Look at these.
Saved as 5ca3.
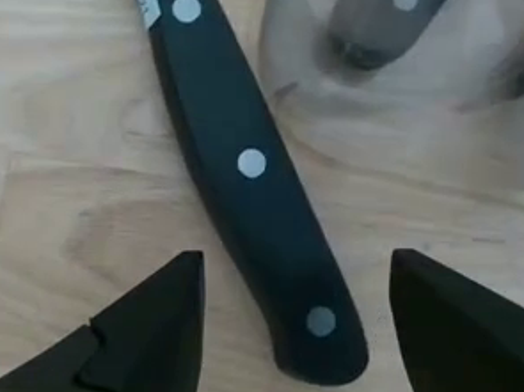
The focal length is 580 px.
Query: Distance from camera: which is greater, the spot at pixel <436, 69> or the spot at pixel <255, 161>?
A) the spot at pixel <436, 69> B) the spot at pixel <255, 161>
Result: A
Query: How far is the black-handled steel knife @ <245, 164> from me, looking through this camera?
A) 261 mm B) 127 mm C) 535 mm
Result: B
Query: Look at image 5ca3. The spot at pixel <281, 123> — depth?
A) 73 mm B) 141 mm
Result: B
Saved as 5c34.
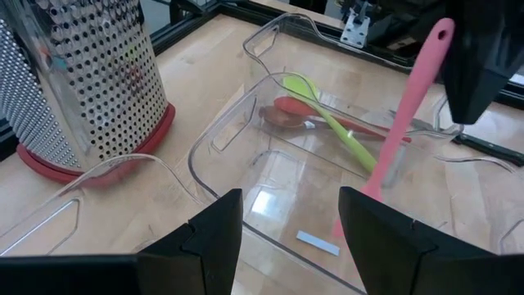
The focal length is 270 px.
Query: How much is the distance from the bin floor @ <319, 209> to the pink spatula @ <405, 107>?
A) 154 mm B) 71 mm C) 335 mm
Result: A
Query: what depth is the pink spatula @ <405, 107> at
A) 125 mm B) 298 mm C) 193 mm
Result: C
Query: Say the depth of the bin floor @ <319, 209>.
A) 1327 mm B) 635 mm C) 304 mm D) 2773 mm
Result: C
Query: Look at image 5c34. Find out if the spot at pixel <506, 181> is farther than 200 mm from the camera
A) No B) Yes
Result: B
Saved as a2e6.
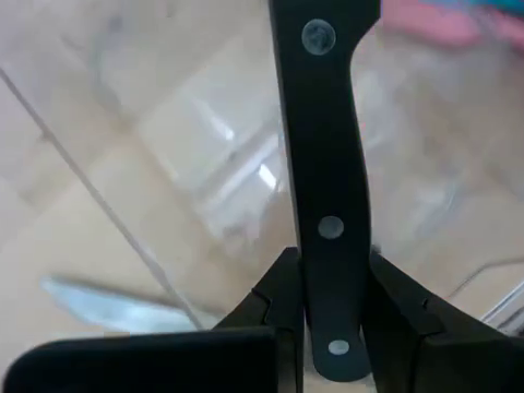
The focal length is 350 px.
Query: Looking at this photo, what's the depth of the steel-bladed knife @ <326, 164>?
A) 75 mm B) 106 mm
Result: A
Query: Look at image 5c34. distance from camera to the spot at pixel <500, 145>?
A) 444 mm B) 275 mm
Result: A
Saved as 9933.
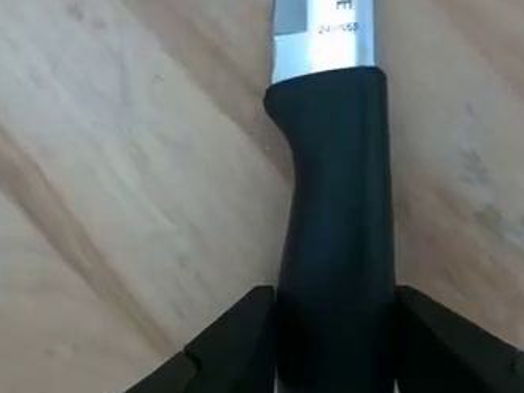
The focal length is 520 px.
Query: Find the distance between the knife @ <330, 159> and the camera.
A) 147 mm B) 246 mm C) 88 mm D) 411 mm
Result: C
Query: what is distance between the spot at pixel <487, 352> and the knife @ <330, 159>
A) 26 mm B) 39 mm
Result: B
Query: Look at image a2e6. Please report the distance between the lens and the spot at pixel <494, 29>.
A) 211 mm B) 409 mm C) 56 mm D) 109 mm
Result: A
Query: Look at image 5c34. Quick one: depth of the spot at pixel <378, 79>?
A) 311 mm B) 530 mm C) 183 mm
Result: B
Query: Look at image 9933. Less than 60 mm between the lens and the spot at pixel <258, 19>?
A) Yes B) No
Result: B
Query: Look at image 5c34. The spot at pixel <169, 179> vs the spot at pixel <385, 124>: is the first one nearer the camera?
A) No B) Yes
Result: B
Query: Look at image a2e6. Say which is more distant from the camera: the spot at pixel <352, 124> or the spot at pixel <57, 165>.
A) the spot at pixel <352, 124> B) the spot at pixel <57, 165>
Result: B
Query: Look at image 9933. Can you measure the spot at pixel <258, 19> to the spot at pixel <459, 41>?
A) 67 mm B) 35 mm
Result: B
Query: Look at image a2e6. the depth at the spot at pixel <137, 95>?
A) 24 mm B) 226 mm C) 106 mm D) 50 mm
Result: B
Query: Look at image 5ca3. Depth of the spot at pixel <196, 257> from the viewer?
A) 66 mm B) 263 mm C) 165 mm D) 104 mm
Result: D
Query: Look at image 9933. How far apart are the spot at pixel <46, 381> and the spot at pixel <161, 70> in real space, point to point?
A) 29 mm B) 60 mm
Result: B
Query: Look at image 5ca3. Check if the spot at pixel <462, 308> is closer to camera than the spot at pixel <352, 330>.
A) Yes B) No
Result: A
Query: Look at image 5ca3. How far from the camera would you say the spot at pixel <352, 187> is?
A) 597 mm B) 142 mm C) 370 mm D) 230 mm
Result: B
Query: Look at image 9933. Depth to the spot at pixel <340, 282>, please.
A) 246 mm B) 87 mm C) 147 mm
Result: B
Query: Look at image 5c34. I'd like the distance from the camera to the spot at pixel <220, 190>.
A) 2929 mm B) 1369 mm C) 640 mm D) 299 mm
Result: D
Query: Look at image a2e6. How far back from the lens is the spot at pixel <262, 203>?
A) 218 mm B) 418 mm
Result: A
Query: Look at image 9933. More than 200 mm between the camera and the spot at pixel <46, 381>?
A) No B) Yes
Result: A
